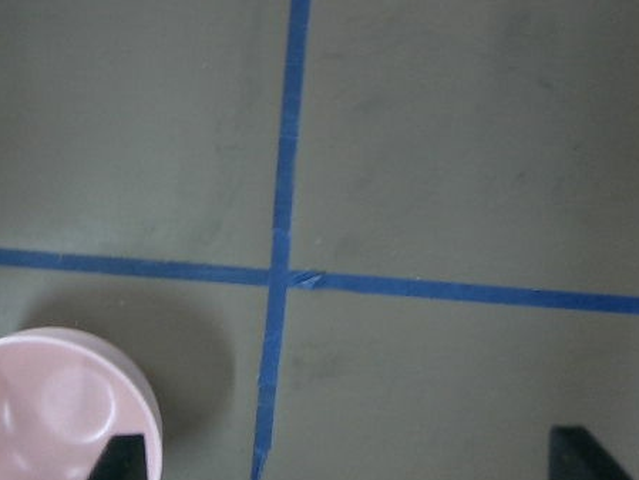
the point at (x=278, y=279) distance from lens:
35.9 centimetres
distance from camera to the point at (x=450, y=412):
38.0 centimetres
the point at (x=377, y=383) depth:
37.5 centimetres
